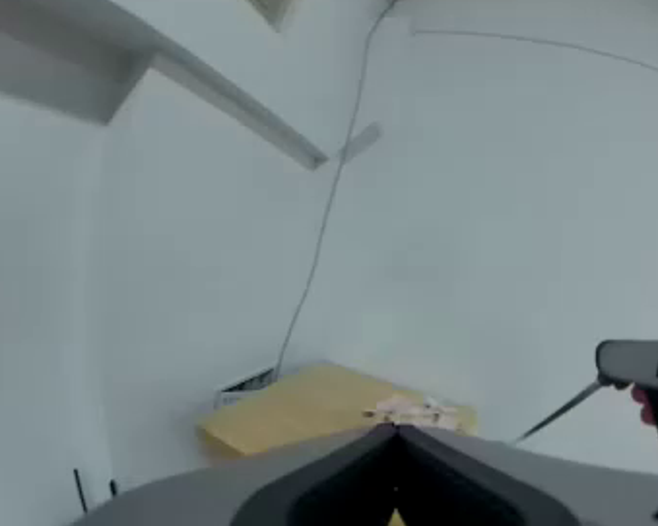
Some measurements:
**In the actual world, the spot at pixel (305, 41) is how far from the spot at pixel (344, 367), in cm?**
around 107.2 cm

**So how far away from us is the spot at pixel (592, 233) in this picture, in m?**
around 0.739 m

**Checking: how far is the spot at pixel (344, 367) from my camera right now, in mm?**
around 1042 mm

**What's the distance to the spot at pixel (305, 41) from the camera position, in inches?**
around 30.0 in

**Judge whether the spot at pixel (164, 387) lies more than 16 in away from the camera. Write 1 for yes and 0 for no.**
1

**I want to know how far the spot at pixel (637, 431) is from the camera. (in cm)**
around 58.4 cm

